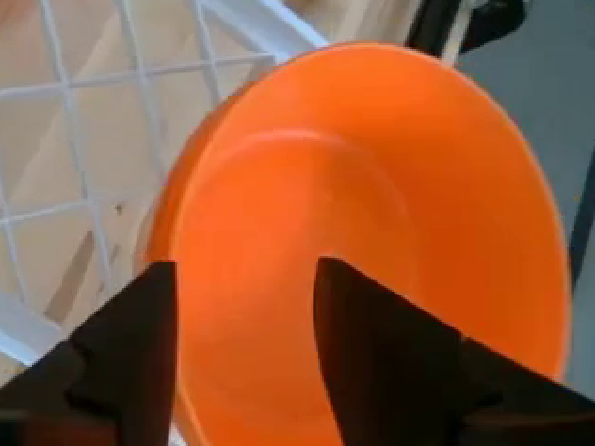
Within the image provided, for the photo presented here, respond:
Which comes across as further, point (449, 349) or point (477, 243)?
point (477, 243)

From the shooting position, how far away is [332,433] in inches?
6.85

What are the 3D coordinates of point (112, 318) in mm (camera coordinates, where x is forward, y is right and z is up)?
(77, -24, -12)

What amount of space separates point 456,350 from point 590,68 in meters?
2.141

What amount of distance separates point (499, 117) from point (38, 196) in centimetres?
22.5

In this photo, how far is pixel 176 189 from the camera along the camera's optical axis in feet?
0.437

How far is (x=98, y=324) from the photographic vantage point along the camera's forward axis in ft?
0.246

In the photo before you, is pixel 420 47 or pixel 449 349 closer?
pixel 449 349

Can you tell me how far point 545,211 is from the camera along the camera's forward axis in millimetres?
183

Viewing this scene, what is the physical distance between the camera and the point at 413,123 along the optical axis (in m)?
0.180

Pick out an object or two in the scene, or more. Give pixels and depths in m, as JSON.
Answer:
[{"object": "plain orange mini bowl", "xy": [392, 215], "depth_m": 0.194}]

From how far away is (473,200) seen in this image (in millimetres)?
190

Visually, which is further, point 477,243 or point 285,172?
point 477,243

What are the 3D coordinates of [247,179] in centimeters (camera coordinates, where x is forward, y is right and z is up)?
(16.5, -1.4, 1.2)

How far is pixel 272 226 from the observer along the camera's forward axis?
16.9 cm

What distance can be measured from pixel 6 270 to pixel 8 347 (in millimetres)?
154

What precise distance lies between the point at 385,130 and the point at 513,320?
65 mm

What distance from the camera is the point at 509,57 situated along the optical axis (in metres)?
1.790
